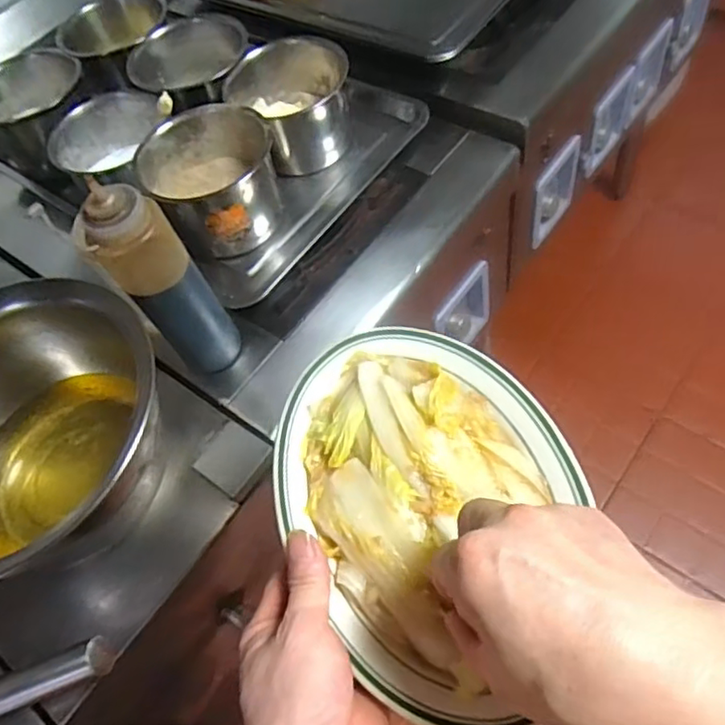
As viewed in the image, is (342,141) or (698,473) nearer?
(342,141)

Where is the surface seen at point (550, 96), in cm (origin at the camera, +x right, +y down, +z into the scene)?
(25.3, -35.9, 83.4)

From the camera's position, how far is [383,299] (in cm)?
74.0

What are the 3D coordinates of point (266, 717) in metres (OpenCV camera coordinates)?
(-0.046, 0.171, 0.298)

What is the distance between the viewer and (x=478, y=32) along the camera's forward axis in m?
0.883

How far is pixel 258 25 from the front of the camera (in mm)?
1134

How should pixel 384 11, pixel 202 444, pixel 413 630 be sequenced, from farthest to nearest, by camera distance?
pixel 384 11, pixel 202 444, pixel 413 630

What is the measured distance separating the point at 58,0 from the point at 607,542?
48.08 inches

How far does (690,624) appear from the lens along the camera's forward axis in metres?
0.224

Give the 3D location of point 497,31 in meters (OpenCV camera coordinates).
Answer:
(0.192, -0.471, 0.882)

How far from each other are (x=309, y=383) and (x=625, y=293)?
133.7 centimetres

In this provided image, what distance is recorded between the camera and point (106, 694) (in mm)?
559

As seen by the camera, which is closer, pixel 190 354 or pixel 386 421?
pixel 386 421

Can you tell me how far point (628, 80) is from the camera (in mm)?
1080

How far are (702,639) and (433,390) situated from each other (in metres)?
0.215

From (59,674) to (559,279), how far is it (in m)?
1.425

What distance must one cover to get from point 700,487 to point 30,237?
1.388 m

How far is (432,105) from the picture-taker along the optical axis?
84.4cm

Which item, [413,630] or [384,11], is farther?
[384,11]

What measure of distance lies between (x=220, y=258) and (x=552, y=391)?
37.07 inches

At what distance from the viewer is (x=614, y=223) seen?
5.512 ft

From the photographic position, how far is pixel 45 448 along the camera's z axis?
26.31 inches

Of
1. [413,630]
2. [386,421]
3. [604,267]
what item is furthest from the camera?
[604,267]
